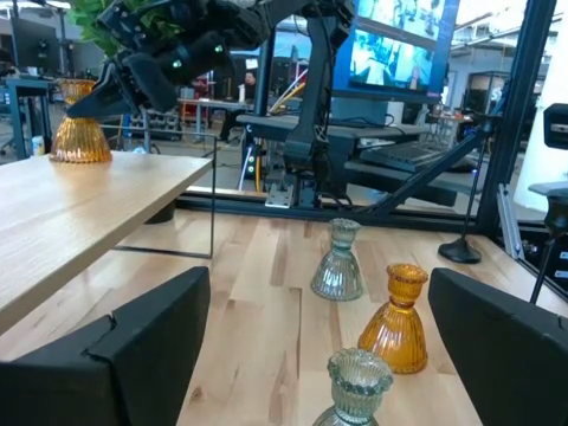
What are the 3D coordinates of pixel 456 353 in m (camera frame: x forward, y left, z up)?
(0.092, -0.042, -0.034)

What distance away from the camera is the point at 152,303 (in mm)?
80

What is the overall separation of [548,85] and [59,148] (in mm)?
3176

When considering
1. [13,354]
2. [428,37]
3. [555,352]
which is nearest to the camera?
[555,352]

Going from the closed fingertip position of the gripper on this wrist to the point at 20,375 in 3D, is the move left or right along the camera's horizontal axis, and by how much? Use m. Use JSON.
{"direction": "left", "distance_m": 0.040}

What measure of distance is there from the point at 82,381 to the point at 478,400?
80 mm

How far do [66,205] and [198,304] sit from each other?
0.287 m

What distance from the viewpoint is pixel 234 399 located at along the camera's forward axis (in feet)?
1.024

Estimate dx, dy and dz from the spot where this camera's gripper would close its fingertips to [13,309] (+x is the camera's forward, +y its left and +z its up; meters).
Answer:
(0.089, 0.152, -0.030)

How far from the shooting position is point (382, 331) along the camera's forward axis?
35.5 centimetres

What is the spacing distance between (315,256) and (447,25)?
3.155 feet

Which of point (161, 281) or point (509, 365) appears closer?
point (509, 365)

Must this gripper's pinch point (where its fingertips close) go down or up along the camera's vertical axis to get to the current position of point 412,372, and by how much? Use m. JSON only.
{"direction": "down", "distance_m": 0.127}

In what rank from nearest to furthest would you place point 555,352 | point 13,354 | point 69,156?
point 555,352 → point 13,354 → point 69,156

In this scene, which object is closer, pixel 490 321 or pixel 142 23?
pixel 490 321

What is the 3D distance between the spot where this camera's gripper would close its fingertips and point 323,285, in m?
0.376

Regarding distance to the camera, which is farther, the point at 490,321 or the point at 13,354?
the point at 13,354

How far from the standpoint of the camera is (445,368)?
1.180 feet

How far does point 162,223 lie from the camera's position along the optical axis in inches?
24.96

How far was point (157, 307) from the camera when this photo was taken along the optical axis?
78mm

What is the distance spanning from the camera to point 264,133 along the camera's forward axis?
102.3 cm

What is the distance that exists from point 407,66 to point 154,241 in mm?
896

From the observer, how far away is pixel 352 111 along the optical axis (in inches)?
43.76

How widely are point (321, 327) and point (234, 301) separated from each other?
0.104 meters

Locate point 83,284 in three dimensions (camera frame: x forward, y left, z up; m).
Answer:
(0.442, 0.232, -0.083)

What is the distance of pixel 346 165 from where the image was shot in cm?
86.5

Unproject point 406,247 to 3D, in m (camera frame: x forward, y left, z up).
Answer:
(0.643, -0.207, -0.059)
